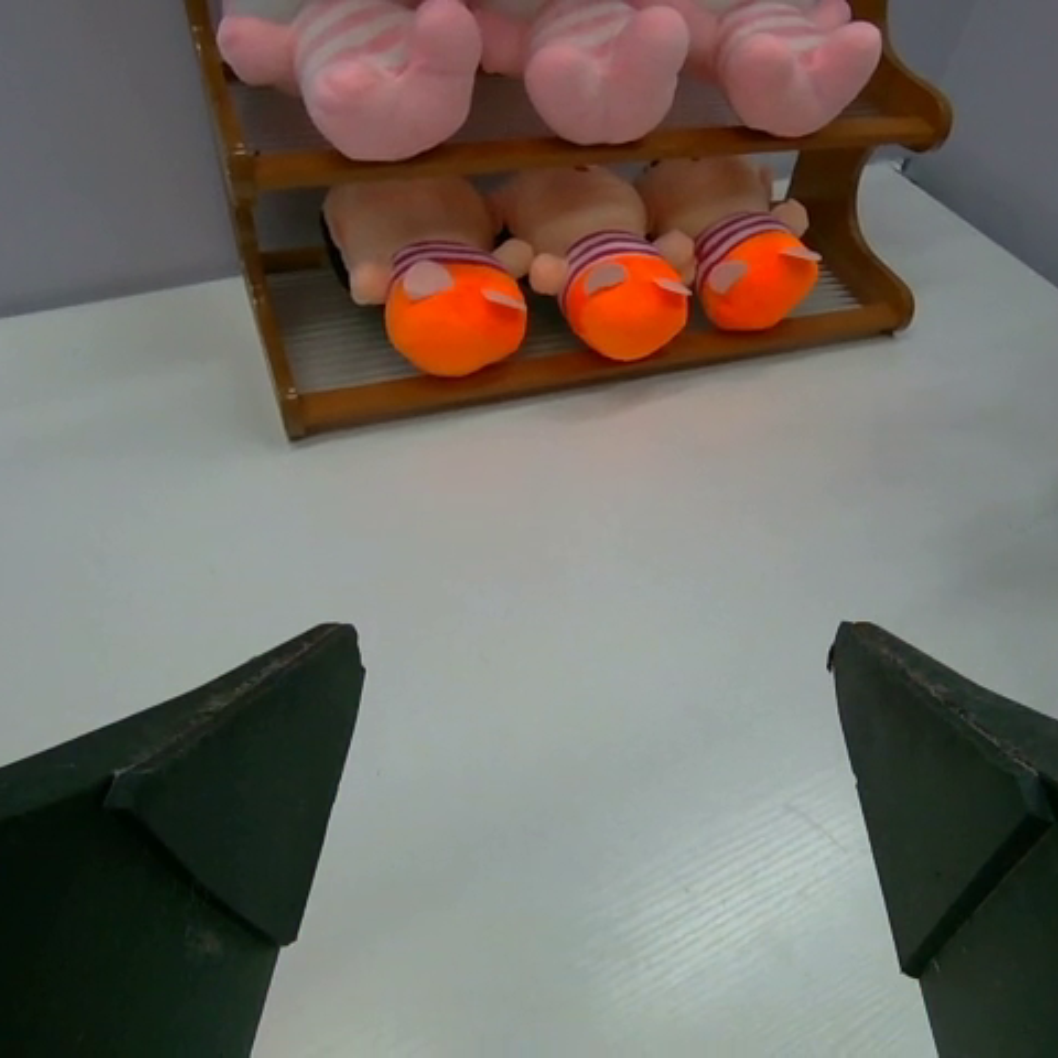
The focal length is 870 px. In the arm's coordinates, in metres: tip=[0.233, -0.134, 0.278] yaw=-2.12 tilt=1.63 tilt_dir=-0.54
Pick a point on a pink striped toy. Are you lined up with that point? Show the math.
Pink striped toy: at (382, 71)
Where the gripper would land, going straight down: (531, 1028)
Error right in the image ≈ -0.113 m
Error up in the image ≈ 0.374 m
Image right, in the arm's axes = (cos(yaw), sin(yaw)) = (cos(-2.12), sin(-2.12)) = (-0.522, -0.853)
Image up, in the arm's axes = (-sin(yaw), cos(yaw)) = (0.853, -0.522)
Move = error right × image right + error up × image up = -0.113 × (-0.522, -0.853) + 0.374 × (0.853, -0.522) = (0.378, -0.099) m
Target = tip + move = (0.233, -0.134) + (0.378, -0.099) = (0.611, -0.233) m
Length of the move = √(0.378² + (-0.099)²) = 0.391 m
Lined up (within 0.02 m)? 0.391 ≥ 0.02, so no
